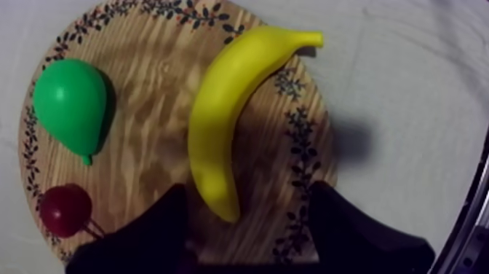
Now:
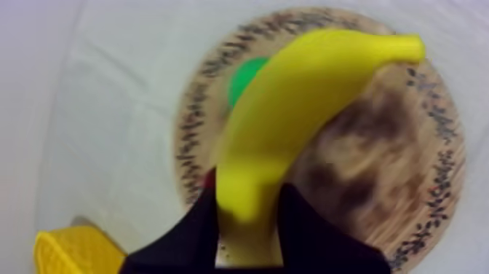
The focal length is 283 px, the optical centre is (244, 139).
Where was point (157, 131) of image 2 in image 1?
[11, 171]
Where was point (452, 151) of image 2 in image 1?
[309, 108]
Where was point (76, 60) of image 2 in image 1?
out of view
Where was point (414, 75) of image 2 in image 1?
[230, 32]
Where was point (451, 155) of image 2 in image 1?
[309, 113]
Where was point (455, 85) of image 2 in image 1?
[290, 28]
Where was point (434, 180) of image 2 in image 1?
[296, 151]
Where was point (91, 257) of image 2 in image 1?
out of view
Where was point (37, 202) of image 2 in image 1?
out of view
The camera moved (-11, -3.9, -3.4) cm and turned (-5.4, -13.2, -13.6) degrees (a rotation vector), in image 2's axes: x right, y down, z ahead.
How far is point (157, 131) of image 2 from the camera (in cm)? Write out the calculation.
Match in image 1: (11, 171)
Lens distortion: too large to triangulate
Estimated depth ≈ 35.5 cm
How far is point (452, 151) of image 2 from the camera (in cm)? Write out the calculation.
Match in image 1: (309, 108)
Lens distortion: too large to triangulate
Estimated depth ≈ 23.3 cm
